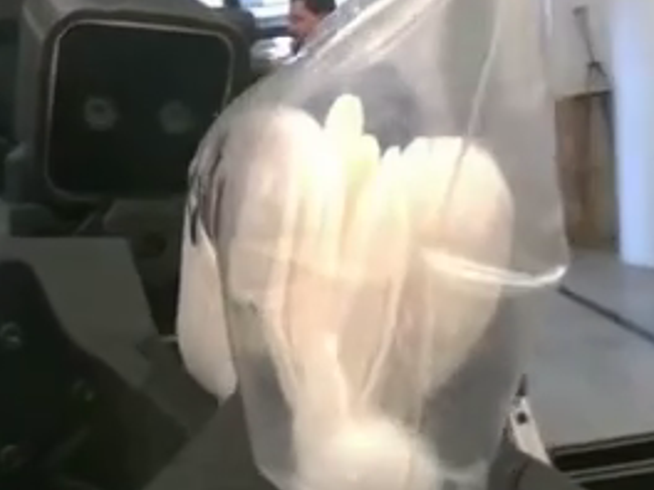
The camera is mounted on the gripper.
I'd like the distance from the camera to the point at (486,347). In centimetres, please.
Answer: The point at (486,347) sits about 7.2 cm away.
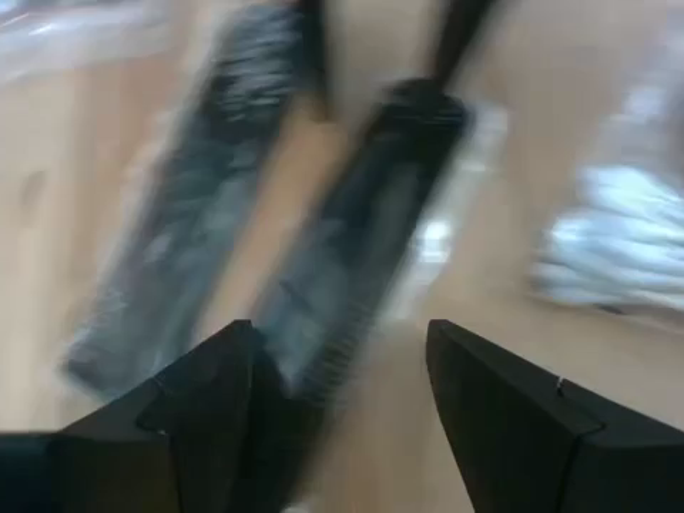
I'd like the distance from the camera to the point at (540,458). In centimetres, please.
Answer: The point at (540,458) sits about 6.6 cm away.
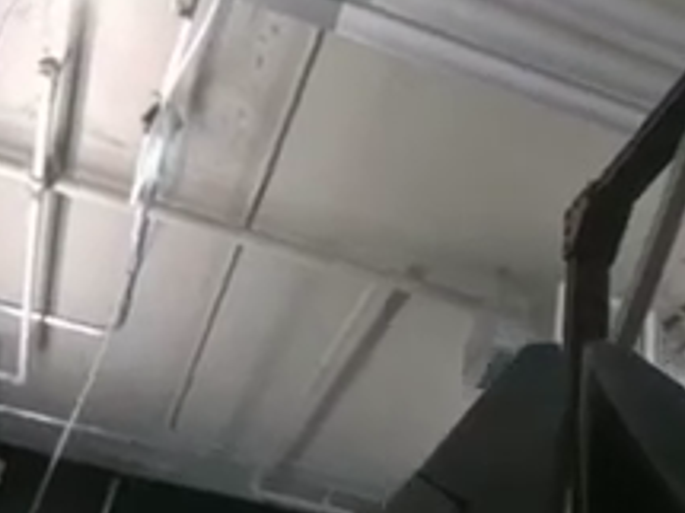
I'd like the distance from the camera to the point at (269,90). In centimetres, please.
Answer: The point at (269,90) sits about 291.3 cm away.
